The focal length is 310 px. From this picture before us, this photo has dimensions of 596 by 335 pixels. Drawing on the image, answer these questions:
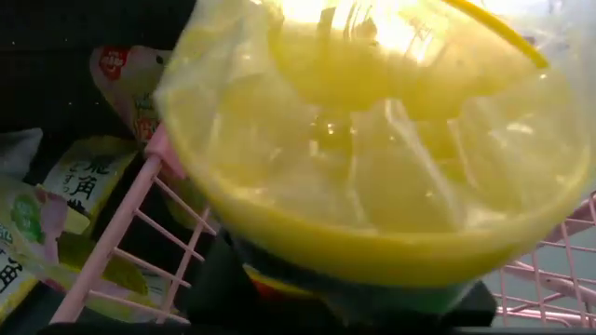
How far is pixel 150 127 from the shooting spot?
0.30m

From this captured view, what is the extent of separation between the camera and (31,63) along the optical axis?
0.38 m

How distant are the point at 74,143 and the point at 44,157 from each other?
0.07 m

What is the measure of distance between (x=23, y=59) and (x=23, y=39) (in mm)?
40

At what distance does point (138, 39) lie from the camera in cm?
29.4

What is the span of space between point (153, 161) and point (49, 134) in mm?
491

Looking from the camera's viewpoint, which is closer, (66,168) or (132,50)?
(132,50)

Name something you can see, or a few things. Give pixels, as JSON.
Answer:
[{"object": "yellow lid", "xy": [373, 140]}]

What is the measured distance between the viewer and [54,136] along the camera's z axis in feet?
1.71

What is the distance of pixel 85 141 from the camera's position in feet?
1.60

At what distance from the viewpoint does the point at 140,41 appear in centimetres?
29.5

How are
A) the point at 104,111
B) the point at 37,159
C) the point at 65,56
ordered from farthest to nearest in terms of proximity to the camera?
1. the point at 37,159
2. the point at 104,111
3. the point at 65,56

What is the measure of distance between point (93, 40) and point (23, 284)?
0.29 meters

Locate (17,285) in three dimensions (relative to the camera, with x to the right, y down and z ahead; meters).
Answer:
(-0.322, 0.135, 0.358)

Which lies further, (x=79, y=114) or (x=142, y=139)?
(x=79, y=114)

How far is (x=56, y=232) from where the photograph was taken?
0.19 m

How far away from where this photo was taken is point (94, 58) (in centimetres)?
30.2

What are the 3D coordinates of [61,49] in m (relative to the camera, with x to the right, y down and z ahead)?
(-0.262, -0.133, 0.344)
